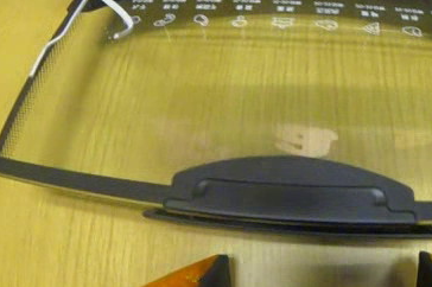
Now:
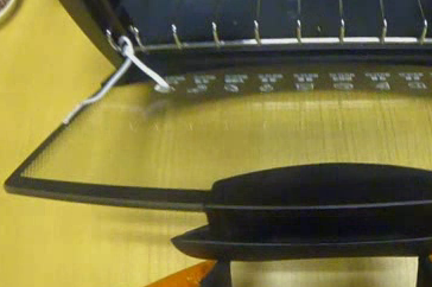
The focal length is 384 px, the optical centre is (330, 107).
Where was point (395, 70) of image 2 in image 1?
[392, 5]
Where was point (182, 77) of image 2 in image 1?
out of view
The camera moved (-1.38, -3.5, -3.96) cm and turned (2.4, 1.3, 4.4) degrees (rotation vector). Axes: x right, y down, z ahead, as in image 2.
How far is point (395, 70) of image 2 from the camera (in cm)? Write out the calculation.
Same point in image 1: (392, 5)
Lens distortion: too large to triangulate
Estimated depth ~ 24.1 cm
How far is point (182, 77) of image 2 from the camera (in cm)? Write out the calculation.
Same point in image 1: out of view, so can't triangulate
Estimated depth ~ 23.1 cm
